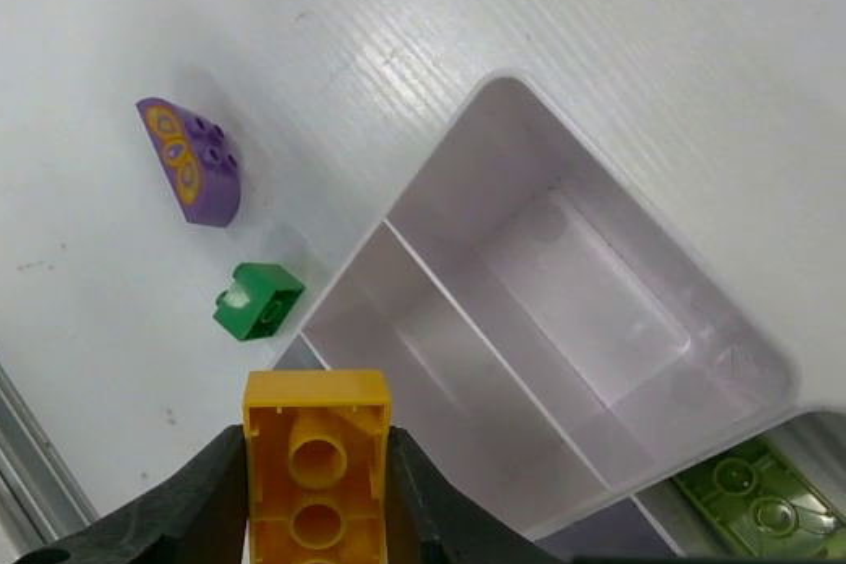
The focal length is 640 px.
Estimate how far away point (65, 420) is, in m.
0.378
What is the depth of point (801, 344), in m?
0.238
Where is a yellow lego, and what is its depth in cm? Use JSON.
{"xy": [315, 422], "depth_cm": 13.6}
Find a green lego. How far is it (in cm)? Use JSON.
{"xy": [260, 295], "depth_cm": 28.5}
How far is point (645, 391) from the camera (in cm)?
24.9
